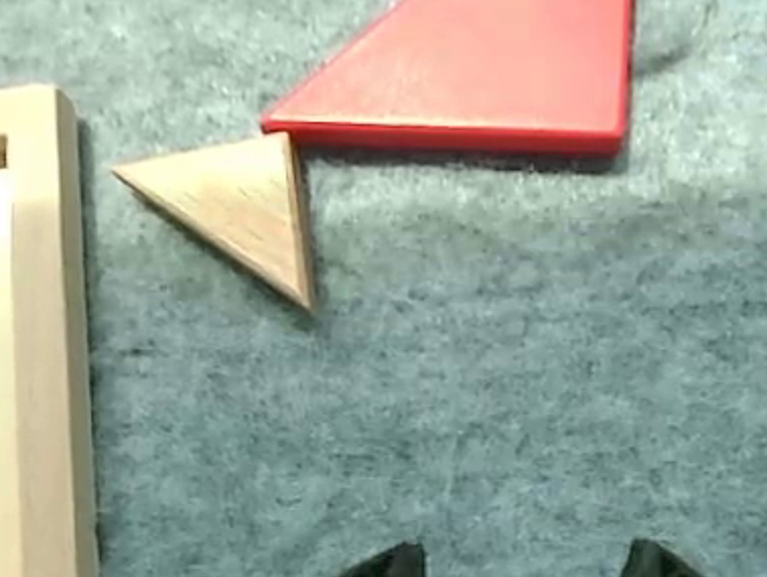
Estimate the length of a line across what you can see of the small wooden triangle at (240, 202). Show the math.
Real size: about 2.5 cm
Edges: (211, 245), (287, 134)
Size in the image = sqrt((287 - 211)^2 + (245 - 134)^2) = 135 px
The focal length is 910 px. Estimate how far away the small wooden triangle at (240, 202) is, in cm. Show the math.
Depth = focal length * real size / size in the image = 910 * 2.5 / 135 = 16.9 cm
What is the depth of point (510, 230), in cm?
17.5
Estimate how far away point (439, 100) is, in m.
0.170
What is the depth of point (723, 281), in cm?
17.1
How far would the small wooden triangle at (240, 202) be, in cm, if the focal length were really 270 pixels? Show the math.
Depth = focal length * real size / size in the image = 270 * 2.5 / 135 = 5.0 cm
